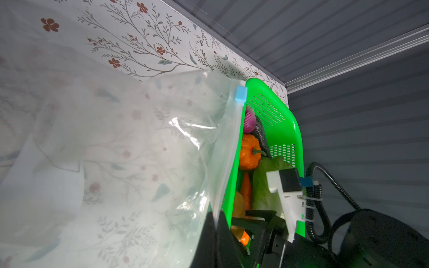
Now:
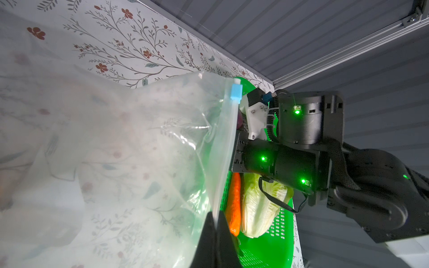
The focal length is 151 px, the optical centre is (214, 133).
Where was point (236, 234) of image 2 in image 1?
[245, 243]
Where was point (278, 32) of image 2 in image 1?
[296, 32]
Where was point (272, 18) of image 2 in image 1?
[291, 17]
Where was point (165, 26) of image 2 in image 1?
[180, 22]
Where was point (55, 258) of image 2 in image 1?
[60, 261]
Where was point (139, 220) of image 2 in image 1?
[146, 224]
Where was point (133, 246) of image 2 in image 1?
[139, 250]
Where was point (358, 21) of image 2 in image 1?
[384, 22]
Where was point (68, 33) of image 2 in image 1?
[82, 25]
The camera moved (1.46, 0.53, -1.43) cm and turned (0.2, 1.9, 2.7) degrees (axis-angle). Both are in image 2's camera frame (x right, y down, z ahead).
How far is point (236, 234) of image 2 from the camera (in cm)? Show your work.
In image 1: (245, 243)
Lens distortion: small, but non-square pixels can throw off triangulation
Depth by eye ≈ 31.1 cm
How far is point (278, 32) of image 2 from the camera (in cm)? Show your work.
In image 1: (296, 32)
Lens distortion: small, but non-square pixels can throw off triangulation
Depth by eye ≈ 46.8 cm
